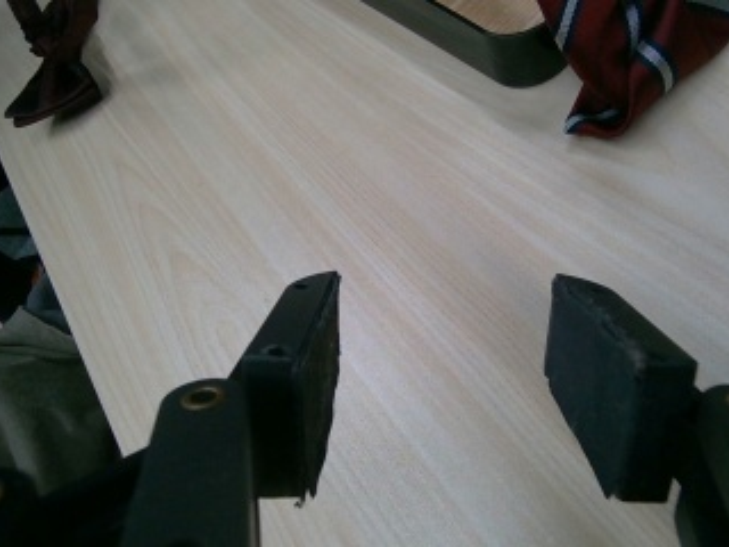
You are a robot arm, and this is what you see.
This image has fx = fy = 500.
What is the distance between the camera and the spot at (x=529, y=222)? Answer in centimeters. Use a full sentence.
From the viewpoint of this photo, the spot at (x=529, y=222) is 18.1 cm away.
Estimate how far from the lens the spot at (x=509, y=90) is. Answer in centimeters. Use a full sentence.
The spot at (x=509, y=90) lies at roughly 20.2 cm from the camera.
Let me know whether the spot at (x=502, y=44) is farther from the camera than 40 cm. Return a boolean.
false
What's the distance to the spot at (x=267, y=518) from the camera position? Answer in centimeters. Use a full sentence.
From the lens, the spot at (x=267, y=518) is about 18.6 cm away.
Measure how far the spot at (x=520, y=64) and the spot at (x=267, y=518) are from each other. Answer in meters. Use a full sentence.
In the real scene, the spot at (x=520, y=64) and the spot at (x=267, y=518) are separated by 0.197 m, point to point.
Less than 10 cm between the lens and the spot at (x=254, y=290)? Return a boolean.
false
